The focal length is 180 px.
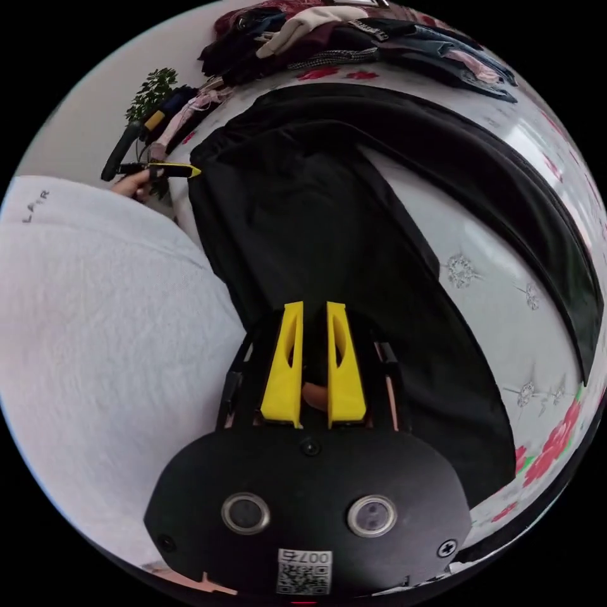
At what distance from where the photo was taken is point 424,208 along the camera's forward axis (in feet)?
0.305

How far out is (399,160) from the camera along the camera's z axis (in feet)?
0.311

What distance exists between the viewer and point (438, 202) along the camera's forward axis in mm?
88
